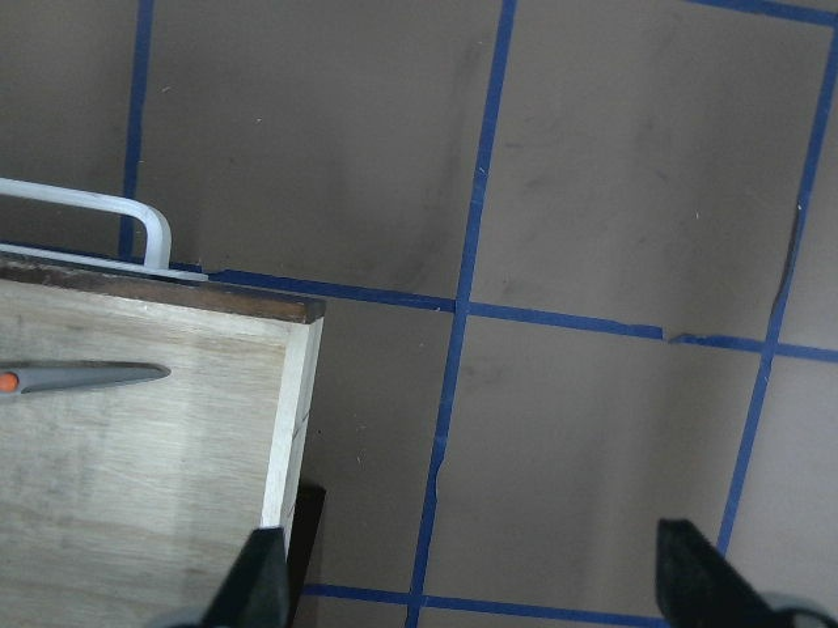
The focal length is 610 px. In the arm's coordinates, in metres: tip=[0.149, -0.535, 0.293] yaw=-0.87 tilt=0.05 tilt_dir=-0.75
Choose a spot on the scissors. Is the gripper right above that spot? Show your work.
Scissors: pixel (21, 378)
Spot straight below the gripper: (422, 355)
Error right in the picture ≈ -0.218 m
Error up in the picture ≈ 0.013 m (measured in the arm's xy plane; from this camera angle, the point appears below the landing spot)
Picture right, in the arm's axes = (cos(yaw), sin(yaw)) = (cos(-0.87), sin(-0.87)) = (0.645, -0.764)
Picture up, in the arm's axes = (-sin(yaw), cos(yaw)) = (0.764, 0.645)
Move = error right × picture right + error up × picture up = -0.218 × (0.645, -0.764) + 0.013 × (0.764, 0.645) = (-0.131, 0.175) m
Target = tip + move = (0.149, -0.535) + (-0.131, 0.175) = (0.018, -0.360) m
Distance to move = √((-0.131)² + 0.175²) = 0.219 m
Lined up (within 0.02 m)? 0.219 ≥ 0.02, so no
